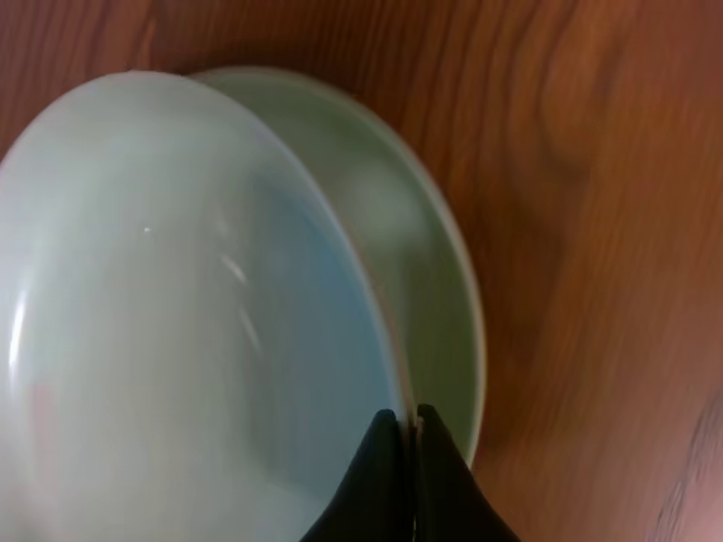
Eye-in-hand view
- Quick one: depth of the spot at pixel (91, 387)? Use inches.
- 6.0 inches from the camera.
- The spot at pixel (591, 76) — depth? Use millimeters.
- 147 millimeters or so.
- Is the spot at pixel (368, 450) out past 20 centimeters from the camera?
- no
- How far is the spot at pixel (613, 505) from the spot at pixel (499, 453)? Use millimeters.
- It comes to 34 millimeters.
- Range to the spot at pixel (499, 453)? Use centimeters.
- 14.9 centimeters from the camera.
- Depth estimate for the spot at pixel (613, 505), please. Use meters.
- 0.134 meters.
